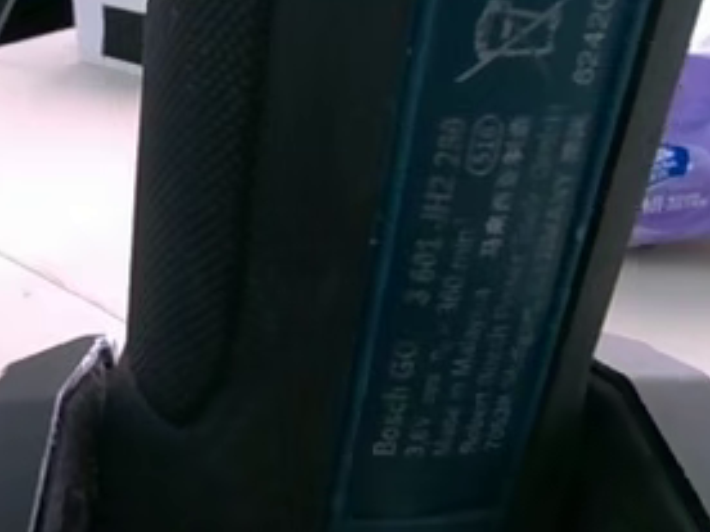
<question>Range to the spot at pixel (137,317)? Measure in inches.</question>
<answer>2.8 inches</answer>
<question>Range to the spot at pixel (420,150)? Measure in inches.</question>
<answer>2.4 inches</answer>
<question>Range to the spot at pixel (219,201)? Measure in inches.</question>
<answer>2.5 inches</answer>
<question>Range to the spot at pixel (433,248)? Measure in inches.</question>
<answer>2.5 inches</answer>
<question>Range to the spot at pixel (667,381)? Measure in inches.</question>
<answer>3.1 inches</answer>
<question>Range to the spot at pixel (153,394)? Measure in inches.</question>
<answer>2.8 inches</answer>
